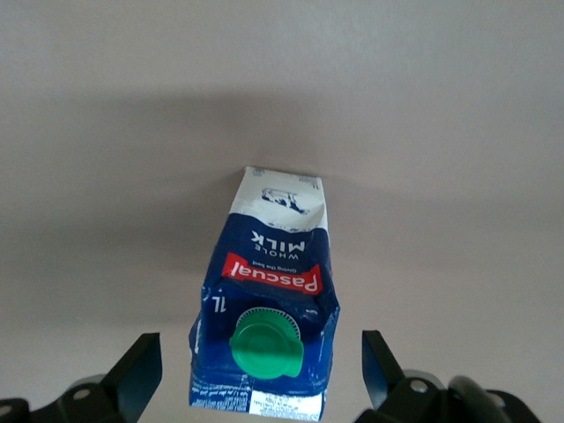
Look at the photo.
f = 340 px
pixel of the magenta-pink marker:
not in view
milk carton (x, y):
(269, 304)
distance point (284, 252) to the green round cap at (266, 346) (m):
0.06
